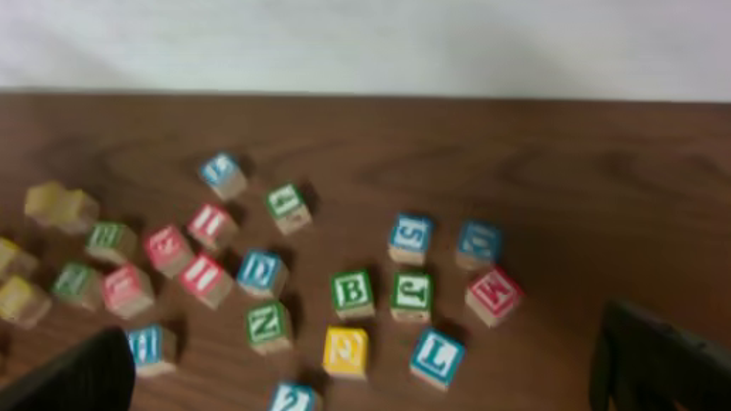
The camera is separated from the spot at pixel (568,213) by forty-one centimetres.
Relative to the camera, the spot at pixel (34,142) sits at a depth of fifty-three centimetres.
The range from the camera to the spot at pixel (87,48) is fifty centimetres.
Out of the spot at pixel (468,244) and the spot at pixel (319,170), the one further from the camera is the spot at pixel (319,170).
